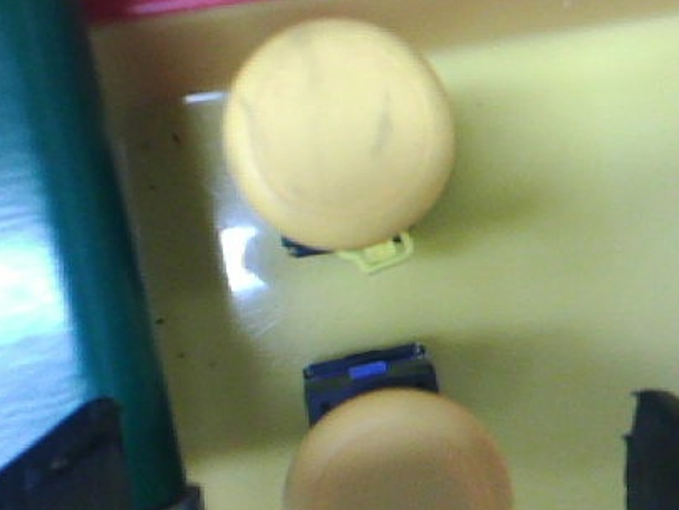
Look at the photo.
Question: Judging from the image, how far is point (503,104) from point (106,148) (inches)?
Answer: 4.2 in

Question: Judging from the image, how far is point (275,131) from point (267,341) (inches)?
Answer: 3.4 in

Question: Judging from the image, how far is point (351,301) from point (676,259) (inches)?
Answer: 3.4 in

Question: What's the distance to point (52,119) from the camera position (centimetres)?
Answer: 14.2 cm

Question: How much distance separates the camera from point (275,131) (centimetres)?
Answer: 13.5 cm

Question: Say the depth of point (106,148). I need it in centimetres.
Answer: 15.0 cm

